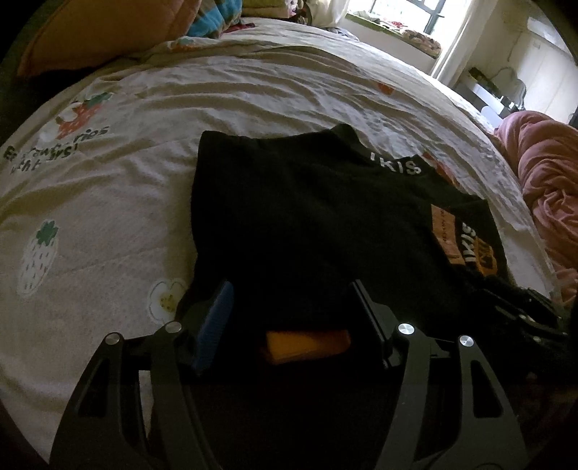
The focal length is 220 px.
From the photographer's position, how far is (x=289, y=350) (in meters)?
0.10

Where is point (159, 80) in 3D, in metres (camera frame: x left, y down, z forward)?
(0.207, -0.240, 0.253)

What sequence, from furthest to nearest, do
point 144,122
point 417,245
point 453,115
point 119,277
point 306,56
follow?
1. point 453,115
2. point 306,56
3. point 144,122
4. point 417,245
5. point 119,277

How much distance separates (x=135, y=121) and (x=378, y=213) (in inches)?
11.35

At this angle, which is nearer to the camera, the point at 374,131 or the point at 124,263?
the point at 124,263

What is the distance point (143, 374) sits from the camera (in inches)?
3.56

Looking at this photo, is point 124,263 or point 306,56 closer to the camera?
point 124,263

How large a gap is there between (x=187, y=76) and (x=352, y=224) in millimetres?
342

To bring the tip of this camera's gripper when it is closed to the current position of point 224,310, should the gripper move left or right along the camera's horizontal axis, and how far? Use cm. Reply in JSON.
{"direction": "left", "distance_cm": 3.1}

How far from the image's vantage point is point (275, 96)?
0.28 metres

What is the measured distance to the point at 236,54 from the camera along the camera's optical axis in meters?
0.34

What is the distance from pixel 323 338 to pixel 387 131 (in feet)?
1.09

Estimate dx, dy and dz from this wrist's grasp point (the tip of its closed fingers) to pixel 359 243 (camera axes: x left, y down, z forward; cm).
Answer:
(-5.4, -2.5, 3.0)

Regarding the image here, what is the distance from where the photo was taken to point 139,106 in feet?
0.70

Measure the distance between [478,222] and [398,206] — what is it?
0.16 meters

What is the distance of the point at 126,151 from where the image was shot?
172mm

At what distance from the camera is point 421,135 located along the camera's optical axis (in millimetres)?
340

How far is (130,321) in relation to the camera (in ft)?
0.35

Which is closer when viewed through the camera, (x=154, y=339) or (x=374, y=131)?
(x=154, y=339)

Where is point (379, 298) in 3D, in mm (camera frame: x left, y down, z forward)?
(-60, 45, 135)

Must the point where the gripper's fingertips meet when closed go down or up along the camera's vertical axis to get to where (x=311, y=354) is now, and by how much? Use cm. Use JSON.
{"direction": "down", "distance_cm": 3.2}

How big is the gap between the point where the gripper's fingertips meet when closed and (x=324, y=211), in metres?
0.07

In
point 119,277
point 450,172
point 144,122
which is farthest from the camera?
point 450,172

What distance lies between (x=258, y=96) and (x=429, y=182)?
26.0 centimetres

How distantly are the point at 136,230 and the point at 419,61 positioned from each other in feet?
10.40

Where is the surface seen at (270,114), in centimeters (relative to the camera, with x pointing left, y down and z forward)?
(2.2, -14.1, 24.6)

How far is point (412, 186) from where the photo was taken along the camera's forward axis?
0.743ft
